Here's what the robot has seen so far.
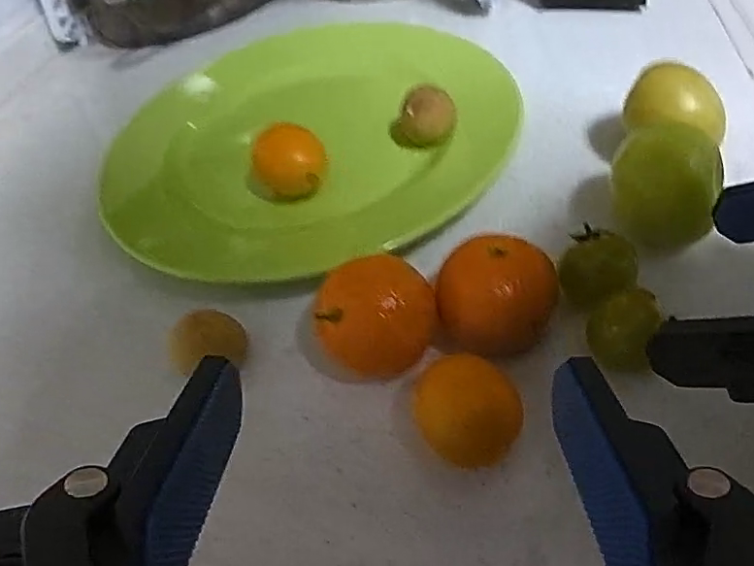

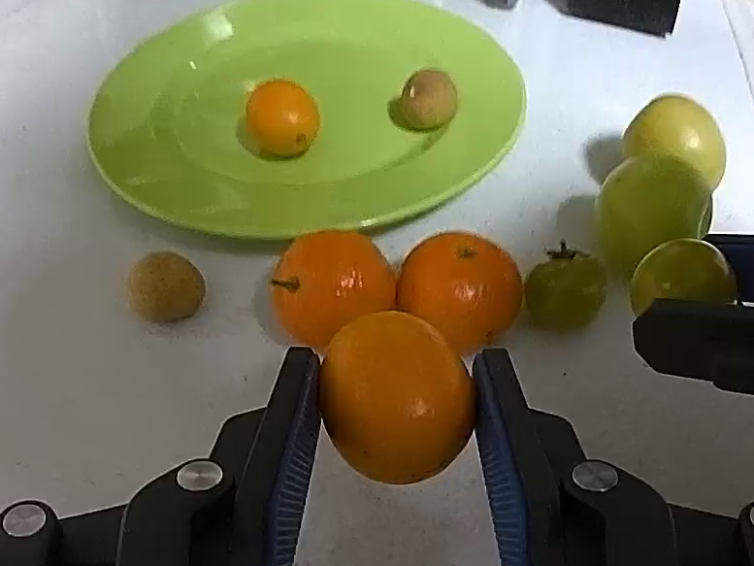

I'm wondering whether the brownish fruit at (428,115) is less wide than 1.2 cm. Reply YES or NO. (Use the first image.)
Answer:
NO.
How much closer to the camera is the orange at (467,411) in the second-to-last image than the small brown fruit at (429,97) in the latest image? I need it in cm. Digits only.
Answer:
11.3
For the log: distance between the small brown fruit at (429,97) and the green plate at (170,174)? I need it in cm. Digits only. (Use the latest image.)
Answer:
12.2
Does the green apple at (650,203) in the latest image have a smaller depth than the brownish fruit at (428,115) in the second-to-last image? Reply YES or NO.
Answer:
YES.
